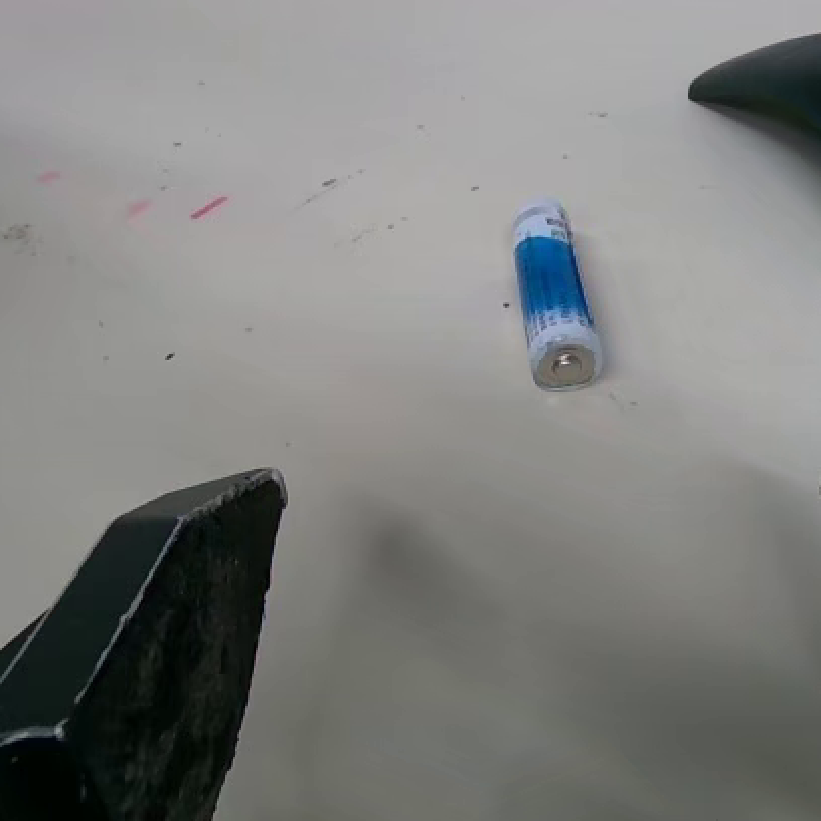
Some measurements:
true width of the battery at (556, 318): 13 millimetres
